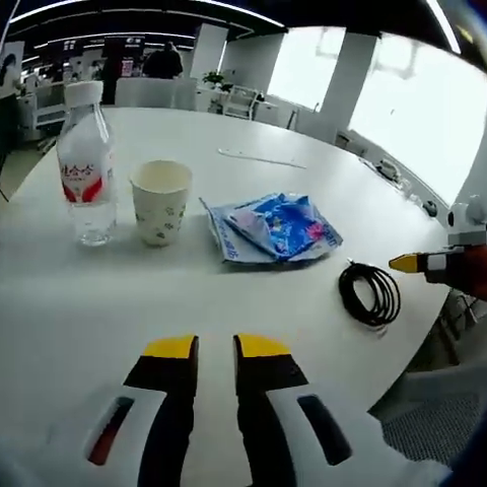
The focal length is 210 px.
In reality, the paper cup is 51 millimetres wide.
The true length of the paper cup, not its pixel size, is 98 millimetres.
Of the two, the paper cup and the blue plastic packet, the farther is the blue plastic packet.
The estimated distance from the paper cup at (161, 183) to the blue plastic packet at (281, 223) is 170 millimetres.
